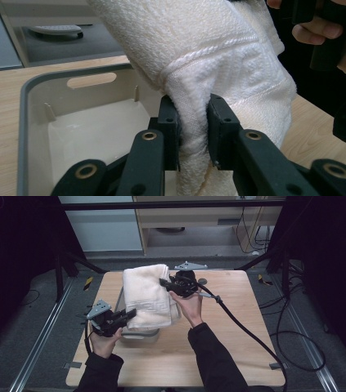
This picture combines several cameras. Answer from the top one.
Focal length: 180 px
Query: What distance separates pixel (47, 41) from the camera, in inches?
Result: around 62.3 in
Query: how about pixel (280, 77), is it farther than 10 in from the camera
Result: no
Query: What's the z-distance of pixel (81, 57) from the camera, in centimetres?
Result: around 149.0 cm
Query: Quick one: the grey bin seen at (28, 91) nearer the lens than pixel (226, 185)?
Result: no
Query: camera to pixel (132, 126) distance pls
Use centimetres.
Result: around 33.4 cm
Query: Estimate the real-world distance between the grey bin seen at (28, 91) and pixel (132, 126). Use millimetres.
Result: around 166 mm
